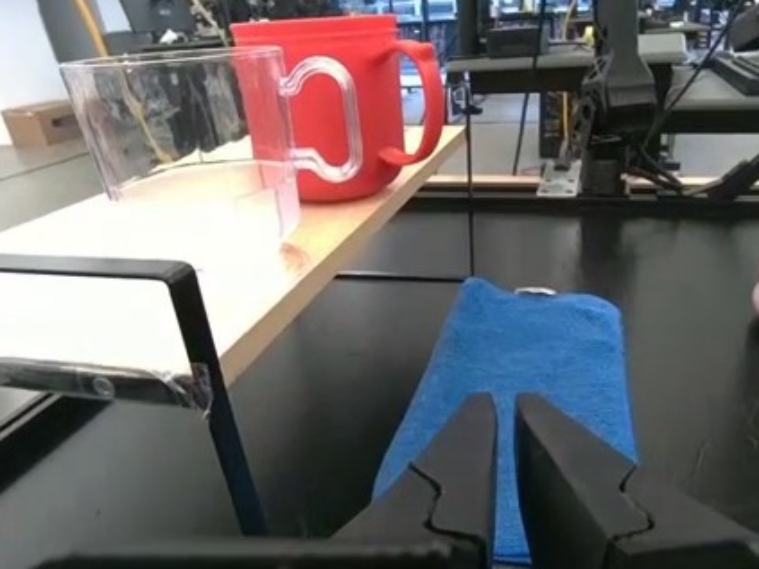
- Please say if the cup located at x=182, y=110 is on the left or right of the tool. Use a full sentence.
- The lateral correction needed for the cup located at x=182, y=110 is to the left.
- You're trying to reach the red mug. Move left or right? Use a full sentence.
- To line up with the red mug, the gripper must shift left.
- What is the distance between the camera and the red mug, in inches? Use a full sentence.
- From the lens, the red mug is about 11.2 inches away.
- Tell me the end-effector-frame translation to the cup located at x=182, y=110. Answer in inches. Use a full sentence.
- In the end effector's own frame, reaching the cup located at x=182, y=110 takes a move of 3.8 inches to the left, 2.2 inches up and 3.9 inches forward.
